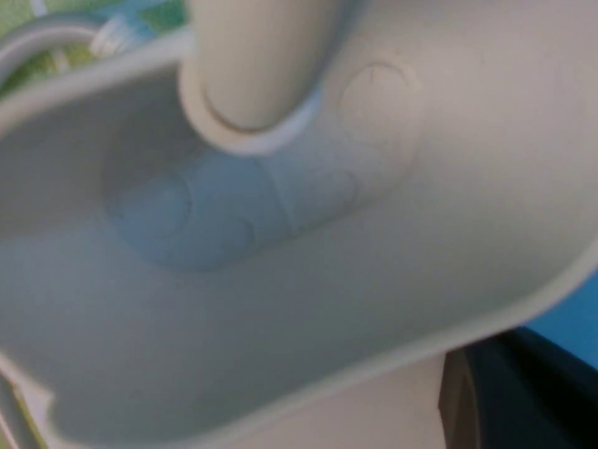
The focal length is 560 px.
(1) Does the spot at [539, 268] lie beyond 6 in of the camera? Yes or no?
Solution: no
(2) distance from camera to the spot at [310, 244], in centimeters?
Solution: about 11.5 cm
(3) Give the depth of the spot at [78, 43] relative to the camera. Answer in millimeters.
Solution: about 123 mm
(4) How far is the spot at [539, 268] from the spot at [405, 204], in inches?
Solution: about 1.6 in
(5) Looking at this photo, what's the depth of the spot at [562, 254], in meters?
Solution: about 0.068 m
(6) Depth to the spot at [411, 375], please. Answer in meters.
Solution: about 0.127 m
